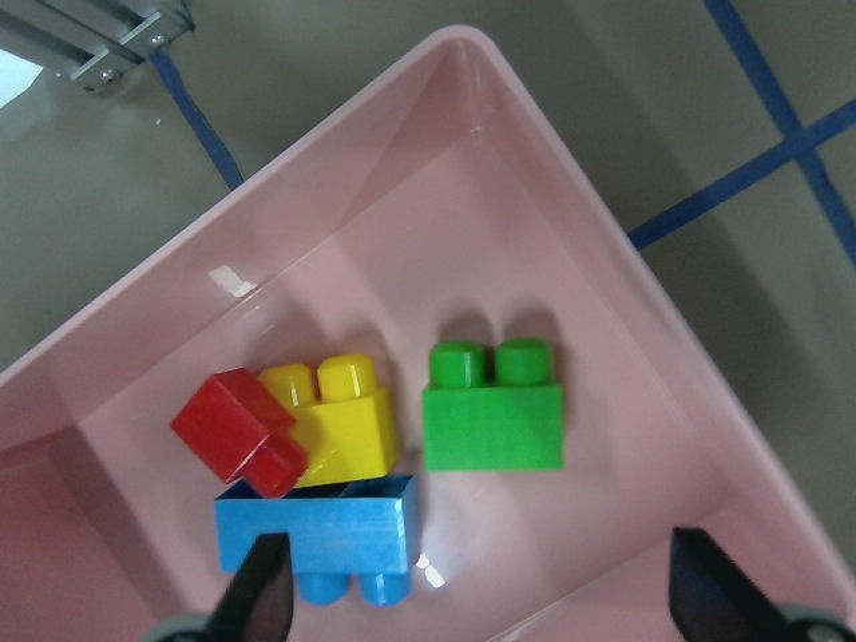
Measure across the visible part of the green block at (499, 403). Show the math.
Actual size ≈ 6.1 cm
Opposite edges: (423, 405), (560, 403)
Size in pixels = sqrt((560 - 423)^2 + (405 - 403)^2) = 137 px
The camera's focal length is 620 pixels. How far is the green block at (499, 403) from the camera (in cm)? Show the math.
Depth = focal length * actual size / size in pixels = 620 * 6.1 / 137 = 27.6 cm
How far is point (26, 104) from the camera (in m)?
0.332
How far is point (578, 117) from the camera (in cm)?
29.4
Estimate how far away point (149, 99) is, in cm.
32.2
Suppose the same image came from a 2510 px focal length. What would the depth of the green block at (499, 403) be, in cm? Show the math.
Depth = focal length * actual size / size in pixels = 2510 * 6.1 / 137 = 111.8 cm
